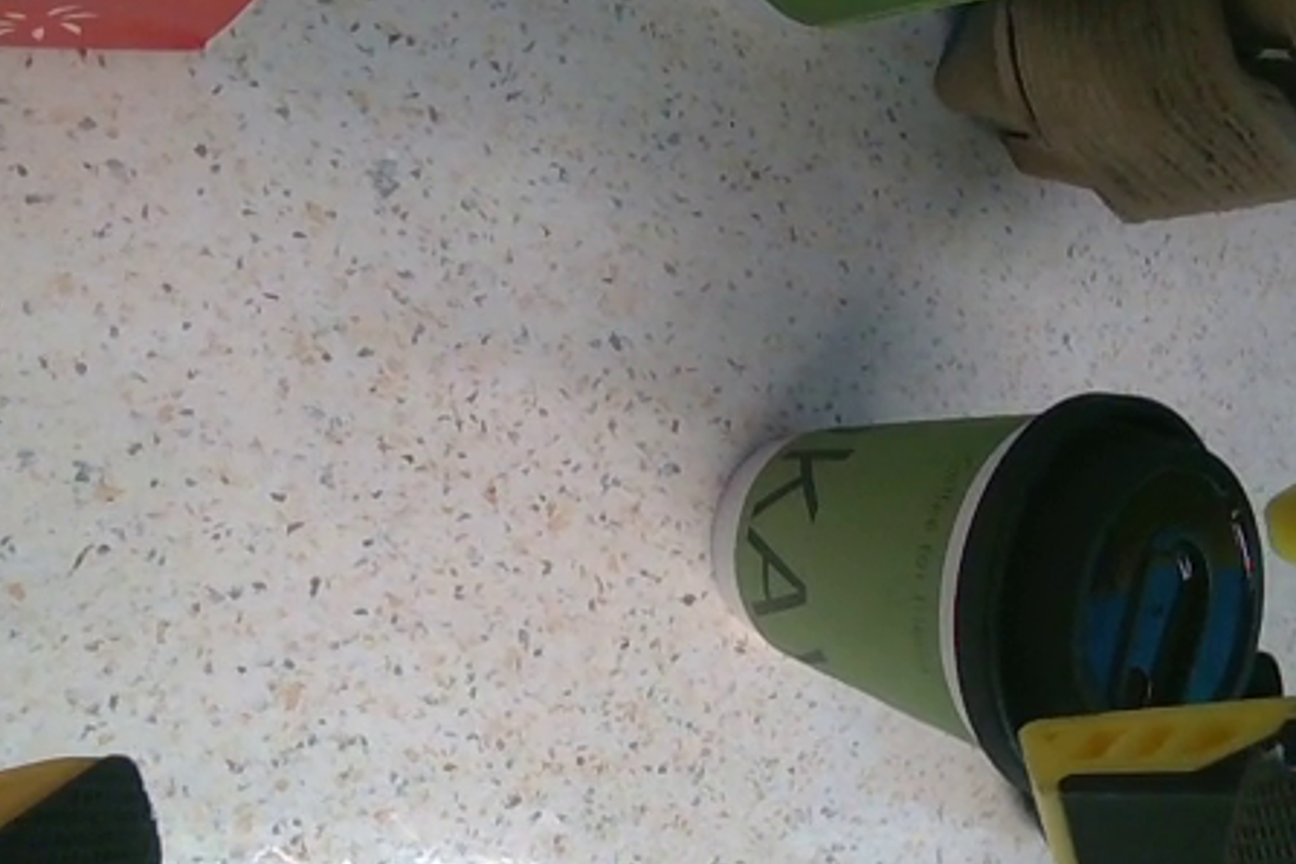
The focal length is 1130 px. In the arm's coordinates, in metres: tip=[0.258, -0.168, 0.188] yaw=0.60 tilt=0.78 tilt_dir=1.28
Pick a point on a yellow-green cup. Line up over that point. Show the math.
Yellow-green cup: pixel (877, 561)
Where the gripper would land: (183, 559)
Gap right in the image ≈ 0.129 m
Gap up in the image ≈ -0.002 m
Image right, in the arm's axes = (cos(yaw), sin(yaw)) = (cos(0.60), sin(0.60)) = (0.825, 0.565)
Image up, in the arm's axes = (-sin(yaw), cos(yaw)) = (-0.565, 0.825)
Move = gap right · image right + gap up · image up = 0.129 · (0.825, 0.565) + (-0.002) · (-0.565, 0.825) = (0.108, 0.071) m
Target = tip + move = (0.258, -0.168) + (0.108, 0.071) = (0.366, -0.097) m
Length of the move = √(0.108² + 0.071²) = 0.129 m
Lined up already (within 0.02 m)? 0.129 ≥ 0.02, so no
